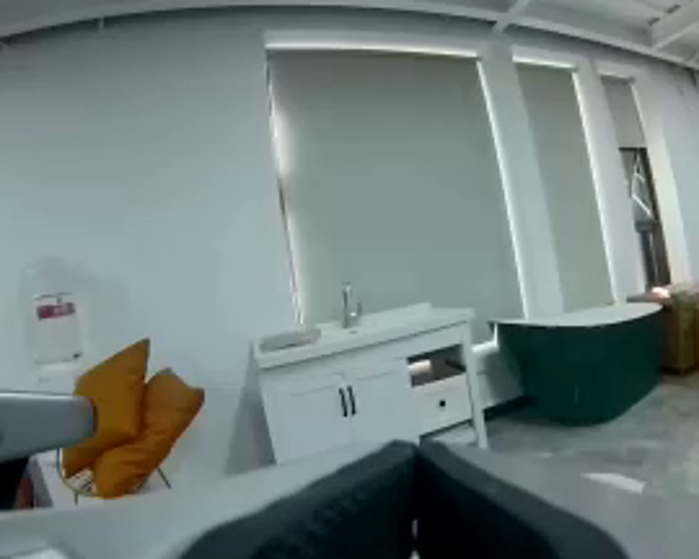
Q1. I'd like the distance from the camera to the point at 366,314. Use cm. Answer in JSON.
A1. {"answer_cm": 212.7}

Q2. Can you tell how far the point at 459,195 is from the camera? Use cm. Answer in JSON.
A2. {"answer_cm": 227.5}

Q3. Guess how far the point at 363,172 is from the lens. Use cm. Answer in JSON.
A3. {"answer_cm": 215.8}

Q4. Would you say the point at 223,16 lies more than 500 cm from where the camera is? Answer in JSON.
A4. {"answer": false}

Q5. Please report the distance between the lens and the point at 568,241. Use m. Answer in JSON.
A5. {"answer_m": 2.456}

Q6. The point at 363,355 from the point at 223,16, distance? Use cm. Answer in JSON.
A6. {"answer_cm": 195.3}

